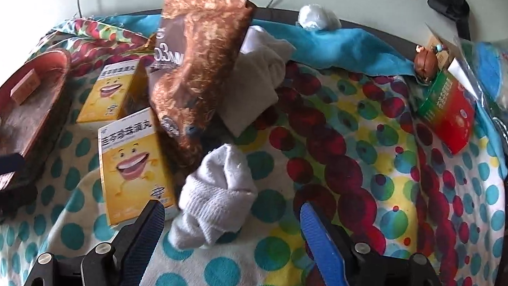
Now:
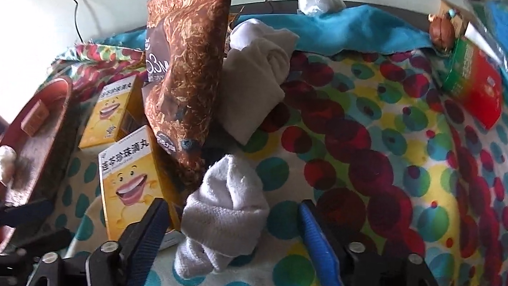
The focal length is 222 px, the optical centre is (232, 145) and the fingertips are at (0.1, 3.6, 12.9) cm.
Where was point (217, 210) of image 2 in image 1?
[215, 189]
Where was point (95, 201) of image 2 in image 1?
[89, 175]
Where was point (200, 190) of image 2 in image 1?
[198, 171]
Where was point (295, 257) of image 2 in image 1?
[274, 238]
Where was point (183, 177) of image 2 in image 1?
[179, 160]
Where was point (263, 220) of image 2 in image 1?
[251, 202]
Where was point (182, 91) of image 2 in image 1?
[198, 84]
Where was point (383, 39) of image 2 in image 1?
[370, 62]
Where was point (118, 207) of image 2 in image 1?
[117, 181]
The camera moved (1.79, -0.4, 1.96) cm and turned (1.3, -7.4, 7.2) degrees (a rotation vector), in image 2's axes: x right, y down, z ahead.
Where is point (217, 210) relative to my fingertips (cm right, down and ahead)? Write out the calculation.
Same point in image 1: (215, 189)
Lens distortion: small
Without the rotation = (215, 189) rotated by (-1.3, 7.4, -7.2) degrees = (250, 194)
Shift in x = 250 - 217 = 33 px
Pixels from centre = 250 - 232 = 18 px
Depth = (focal length × move right - pixels from centre × move ahead) / shift = (222 × 1.79 - 18 × 1.96) / 33 = (397.38 - 35.28) / 33 = 362.1 / 33 = 11.0 cm
Right of the camera ≈ -0.8 cm
Down from the camera ≈ 3.4 cm
From the fingertips = (right, down, depth) - fingertips = (-0.8, 3.4, 11.0) - (0.1, 3.6, 12.9) = (-0.9, -0.2, -1.9) cm
Would the fingertips close on that exact spot? yes
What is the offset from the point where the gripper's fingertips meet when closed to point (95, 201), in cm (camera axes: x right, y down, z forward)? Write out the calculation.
Same point in image 1: (89, 175)
Lens distortion: large, but it has little effect on this depth
Without the rotation = (89, 175) rotated by (-1.3, 7.4, -7.2) degrees = (131, 193)
Shift in x = 131 - 95 = 36 px
Pixels from centre = 131 - 232 = -101 px
Depth = (focal length × move right - pixels from centre × move ahead) / shift = (222 × 1.79 - (-101) × 1.96) / 36 = (397.38 - (-197.96)) / 36 = 595.34 / 36 = 16.5 cm
Right of the camera ≈ -12.0 cm
Down from the camera ≈ 5.0 cm
From the fingertips = (right, down, depth) - fingertips = (-12.0, 5.0, 16.5) - (0.1, 3.6, 12.9) = (-12.1, 1.4, 3.6) cm
Would the fingertips close on that exact spot? no
